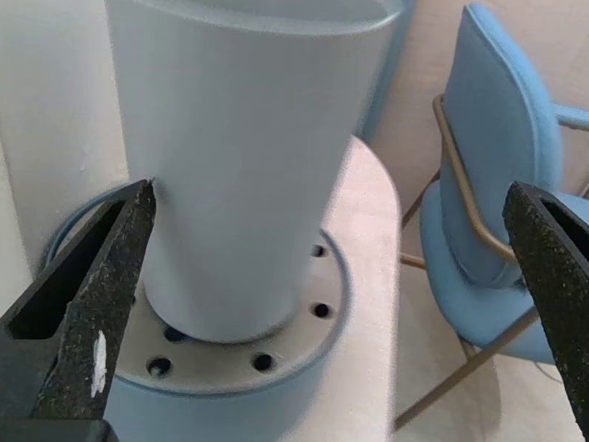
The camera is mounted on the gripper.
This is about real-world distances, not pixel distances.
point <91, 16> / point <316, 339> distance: 0.150m
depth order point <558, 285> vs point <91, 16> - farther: Point <91, 16>
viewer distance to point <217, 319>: 0.168m
